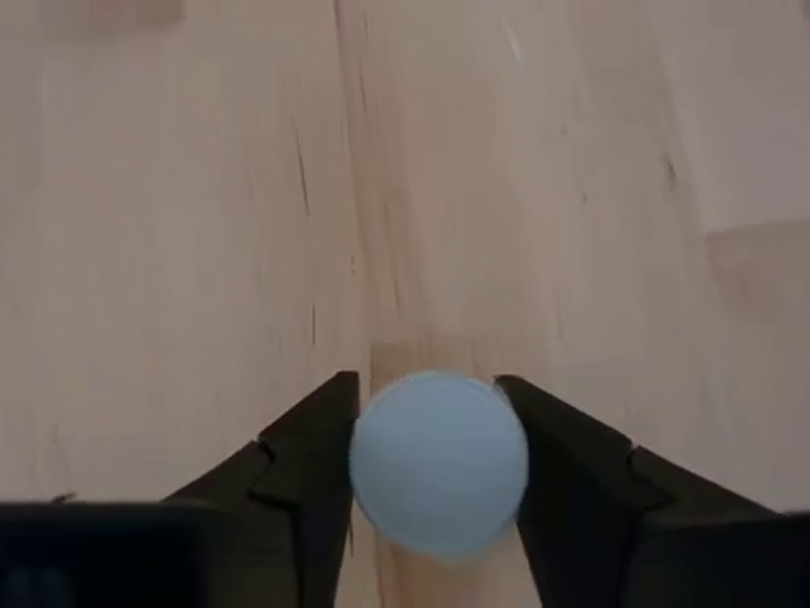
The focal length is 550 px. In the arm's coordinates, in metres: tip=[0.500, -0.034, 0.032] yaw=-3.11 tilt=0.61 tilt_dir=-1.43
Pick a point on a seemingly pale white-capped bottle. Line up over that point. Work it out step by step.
Seemingly pale white-capped bottle: pixel (437, 468)
Where the gripper would land: (438, 404)
Error right in the picture ≈ 0.000 m
Error up in the picture ≈ -0.011 m
Picture right, in the arm's axes = (cos(yaw), sin(yaw)) = (cos(-3.11), sin(-3.11)) = (-1.000, -0.032)
Picture up, in the arm's axes = (-sin(yaw), cos(yaw)) = (0.032, -1.000)
Move = error right · picture right + error up · picture up = 0.000 · (-1.000, -0.032) + (-0.011) · (0.032, -1.000) = (0.000, 0.011) m
Goal = tip + move = (0.500, -0.034) + (0.000, 0.011) = (0.500, -0.023) m
Distance to move = √(0.000² + 0.011²) = 0.011 m
Lined up to begin with (within 0.02 m)? 0.011 < 0.02, so yes
